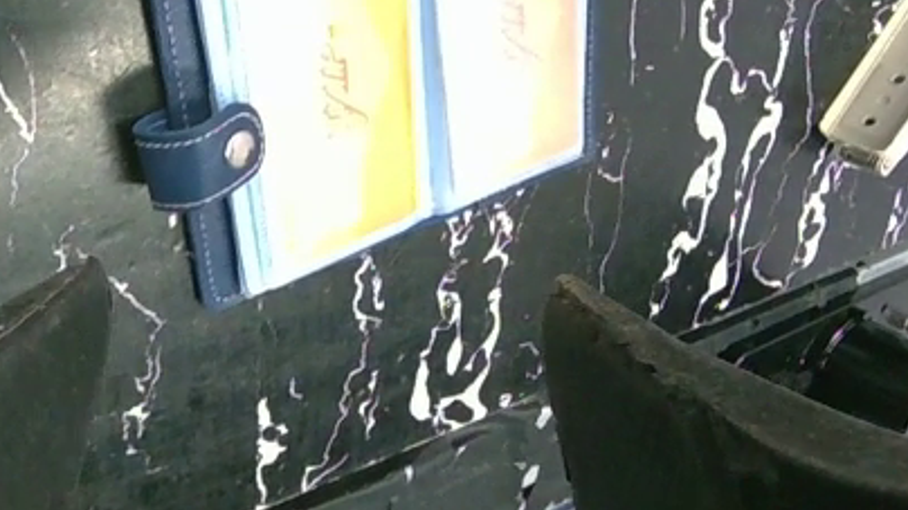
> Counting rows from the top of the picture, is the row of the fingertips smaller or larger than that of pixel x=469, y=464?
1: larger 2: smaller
2
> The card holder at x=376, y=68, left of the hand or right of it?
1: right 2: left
1
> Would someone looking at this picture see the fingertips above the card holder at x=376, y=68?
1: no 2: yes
1
